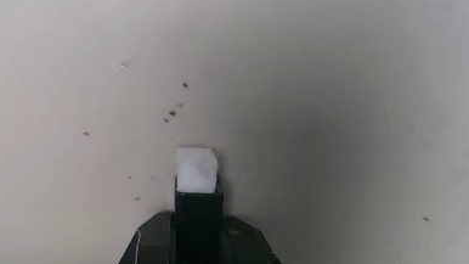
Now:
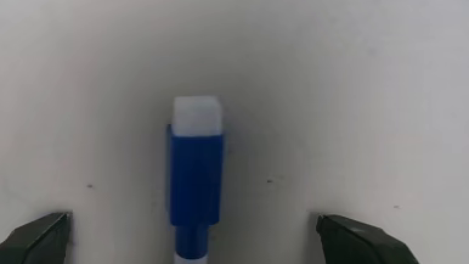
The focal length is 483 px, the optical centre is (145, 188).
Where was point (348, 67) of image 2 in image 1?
out of view
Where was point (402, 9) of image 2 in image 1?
out of view
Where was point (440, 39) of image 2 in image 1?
out of view
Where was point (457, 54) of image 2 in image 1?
out of view
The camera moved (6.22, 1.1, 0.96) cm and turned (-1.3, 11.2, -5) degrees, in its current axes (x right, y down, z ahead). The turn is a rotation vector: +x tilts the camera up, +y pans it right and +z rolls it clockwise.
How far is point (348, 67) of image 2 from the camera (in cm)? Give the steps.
In image 1: out of view, so can't triangulate
Depth ≈ 11.6 cm
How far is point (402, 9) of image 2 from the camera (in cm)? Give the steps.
In image 1: out of view, so can't triangulate
Depth ≈ 11.1 cm
